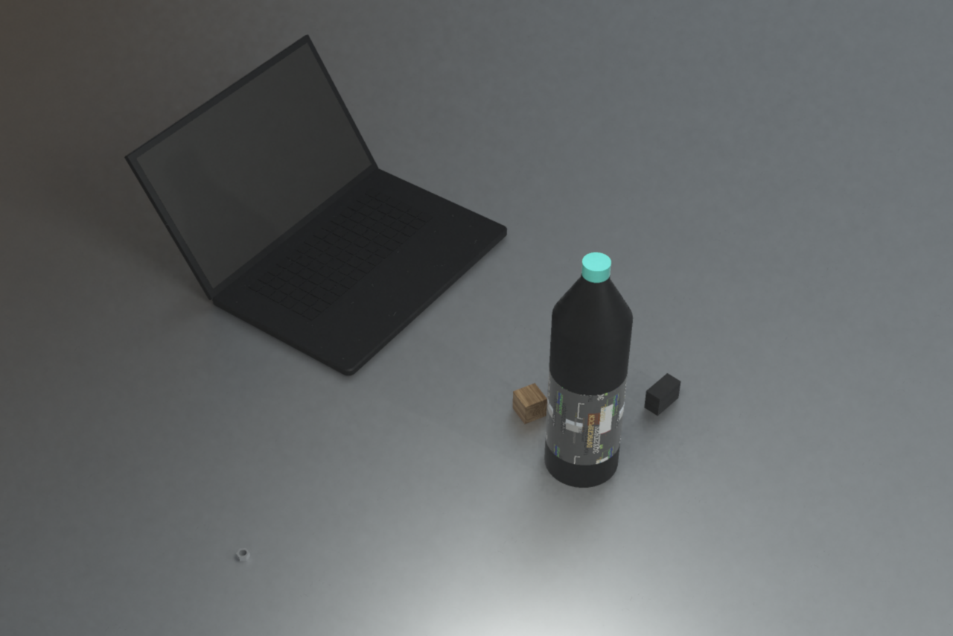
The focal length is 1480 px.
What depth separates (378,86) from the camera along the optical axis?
7.649ft

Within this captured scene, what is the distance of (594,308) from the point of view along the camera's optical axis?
5.114ft

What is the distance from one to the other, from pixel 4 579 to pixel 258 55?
105.9 cm

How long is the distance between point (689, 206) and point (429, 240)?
1.245 feet

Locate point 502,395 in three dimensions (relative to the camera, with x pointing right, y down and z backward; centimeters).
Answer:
(3.2, 9.6, -183.7)

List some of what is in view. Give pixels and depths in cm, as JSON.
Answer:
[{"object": "bottle", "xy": [587, 377], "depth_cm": 160.3}, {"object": "laptop", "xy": [304, 215], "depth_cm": 205.9}]

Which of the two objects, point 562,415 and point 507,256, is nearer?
point 562,415

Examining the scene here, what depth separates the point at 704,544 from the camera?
1.668m

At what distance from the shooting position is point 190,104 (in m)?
2.292

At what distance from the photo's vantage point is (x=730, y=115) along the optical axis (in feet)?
7.467

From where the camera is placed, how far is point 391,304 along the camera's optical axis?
1940mm

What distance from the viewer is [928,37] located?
2.441 metres

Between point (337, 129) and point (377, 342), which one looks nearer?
point (377, 342)

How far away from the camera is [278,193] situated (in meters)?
2.031

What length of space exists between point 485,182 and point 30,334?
0.673m

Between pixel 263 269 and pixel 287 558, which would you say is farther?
pixel 263 269

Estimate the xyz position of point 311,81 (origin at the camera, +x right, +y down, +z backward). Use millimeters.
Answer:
(-232, -333, -2081)

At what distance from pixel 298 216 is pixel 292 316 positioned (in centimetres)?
19.1
